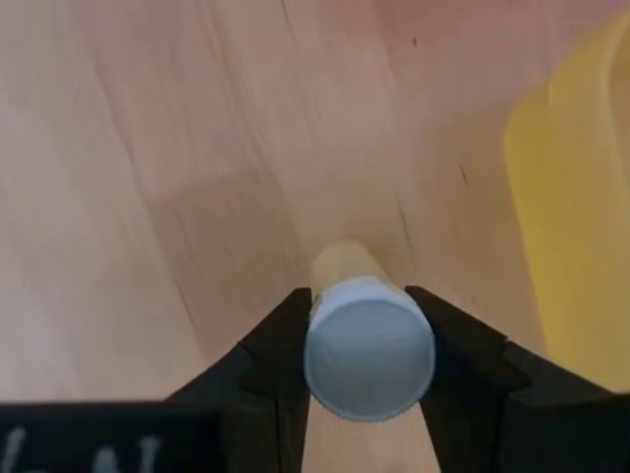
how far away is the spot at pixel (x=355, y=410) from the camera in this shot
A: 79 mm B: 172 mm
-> A
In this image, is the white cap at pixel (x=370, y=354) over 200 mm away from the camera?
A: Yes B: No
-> B
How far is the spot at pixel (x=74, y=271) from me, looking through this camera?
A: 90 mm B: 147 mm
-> B
